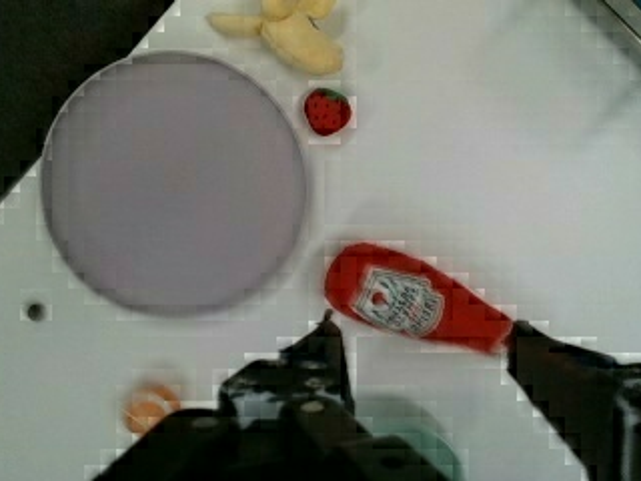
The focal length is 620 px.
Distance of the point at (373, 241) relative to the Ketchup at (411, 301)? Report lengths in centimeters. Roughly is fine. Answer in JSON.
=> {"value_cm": 7}
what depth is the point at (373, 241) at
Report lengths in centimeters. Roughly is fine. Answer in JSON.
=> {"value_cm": 59}
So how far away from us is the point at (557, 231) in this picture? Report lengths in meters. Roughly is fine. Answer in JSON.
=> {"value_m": 0.60}
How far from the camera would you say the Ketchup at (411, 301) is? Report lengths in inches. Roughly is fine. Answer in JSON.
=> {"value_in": 22}
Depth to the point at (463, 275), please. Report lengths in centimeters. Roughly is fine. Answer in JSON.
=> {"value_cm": 59}
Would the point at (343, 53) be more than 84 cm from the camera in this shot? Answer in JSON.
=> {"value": false}
